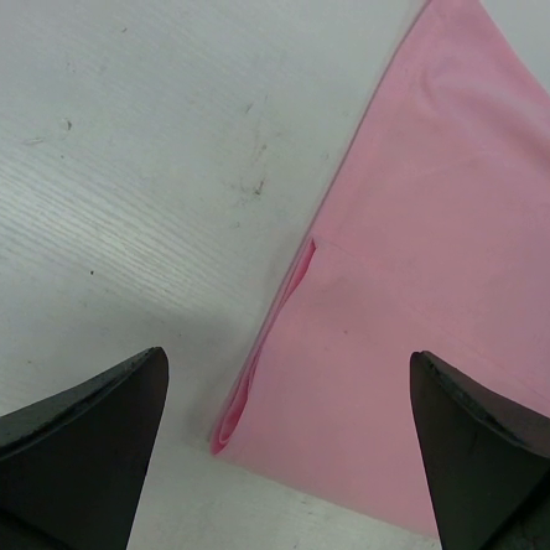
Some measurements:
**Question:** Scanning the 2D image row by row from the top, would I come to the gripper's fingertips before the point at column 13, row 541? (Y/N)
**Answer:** Y

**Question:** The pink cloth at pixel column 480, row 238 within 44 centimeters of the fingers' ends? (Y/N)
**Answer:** Y

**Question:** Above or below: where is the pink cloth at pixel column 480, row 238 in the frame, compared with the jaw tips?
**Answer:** above

